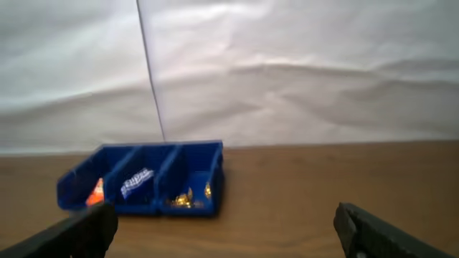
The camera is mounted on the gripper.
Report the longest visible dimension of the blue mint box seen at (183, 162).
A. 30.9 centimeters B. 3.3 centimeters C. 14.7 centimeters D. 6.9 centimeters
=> A.
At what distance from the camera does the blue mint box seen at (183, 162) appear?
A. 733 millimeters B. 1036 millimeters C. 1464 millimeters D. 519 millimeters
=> D.
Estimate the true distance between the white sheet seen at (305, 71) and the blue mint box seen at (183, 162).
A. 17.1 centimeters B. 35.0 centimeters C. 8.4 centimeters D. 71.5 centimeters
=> B.
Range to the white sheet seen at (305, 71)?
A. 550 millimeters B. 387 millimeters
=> A.
